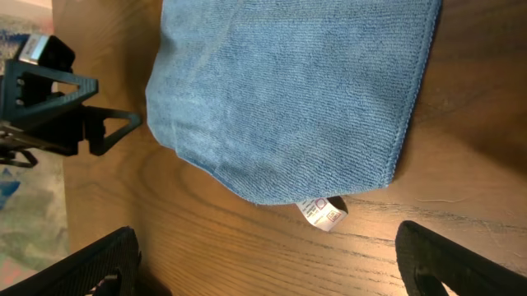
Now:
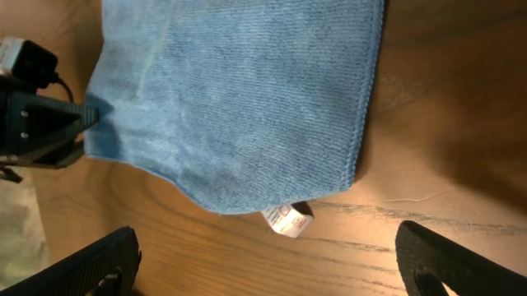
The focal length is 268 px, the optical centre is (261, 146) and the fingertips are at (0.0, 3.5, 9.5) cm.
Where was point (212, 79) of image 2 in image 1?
[262, 81]
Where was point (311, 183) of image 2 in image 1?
[352, 178]
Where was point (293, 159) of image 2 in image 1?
[336, 156]
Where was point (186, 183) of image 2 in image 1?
[224, 174]
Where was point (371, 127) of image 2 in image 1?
[413, 131]
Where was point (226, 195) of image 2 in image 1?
[266, 186]
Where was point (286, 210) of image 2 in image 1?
[323, 204]
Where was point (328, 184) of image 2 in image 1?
[368, 180]
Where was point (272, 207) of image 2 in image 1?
[308, 201]
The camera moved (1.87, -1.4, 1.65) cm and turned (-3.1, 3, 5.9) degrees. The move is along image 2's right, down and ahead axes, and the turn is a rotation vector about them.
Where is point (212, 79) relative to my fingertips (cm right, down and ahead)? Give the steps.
In image 1: (262, 81)
Lens distortion: small
Without the rotation = (262, 81) rotated by (3.1, -3, -5.9) degrees = (240, 66)
Disparity in x = 240 - 212 = 28 px
Pixels from centre = 240 - 261 = -21 px
Depth = (focal length · move right - pixels from centre · move ahead) / disparity = (268 · 1.87 - (-21) · 1.65) / 28 = (501.16 - (-34.65)) / 28 = 535.81 / 28 = 19.1 cm
Right of the camera = (x - centre x) · depth / focal length = (212 - 261) · 19.1 / 268 = -3.5 cm
Down from the camera = (y - centre y) · depth / focal length = (79 - 146) · 19.1 / 268 = -4.8 cm
From the fingertips = (right, down, depth) - fingertips = (-3.5, -4.8, 19.1) - (0.0, 3.5, 9.5) = (-3.5, -8.3, 9.6) cm
If I closed now, would that point be between the fingertips? no
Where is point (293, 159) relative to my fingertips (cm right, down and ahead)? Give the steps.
In image 1: (336, 156)
Lens distortion: small
Without the rotation = (336, 156) rotated by (3.1, -3, -5.9) degrees = (321, 135)
Disparity in x = 321 - 293 = 28 px
Pixels from centre = 321 - 261 = 60 px
Depth = (focal length · move right - pixels from centre · move ahead) / disparity = (268 · 1.87 - 60 · 1.65) / 28 = (501.16 - 99) / 28 = 402.16 / 28 = 14.4 cm
Right of the camera = (x - centre x) · depth / focal length = (293 - 261) · 14.4 / 268 = 1.7 cm
Down from the camera = (y - centre y) · depth / focal length = (159 - 146) · 14.4 / 268 = 0.7 cm
From the fingertips = (right, down, depth) - fingertips = (1.7, 0.7, 14.4) - (0.0, 3.5, 9.5) = (1.7, -2.8, 4.9) cm
If I closed now, would that point be between the fingertips? no
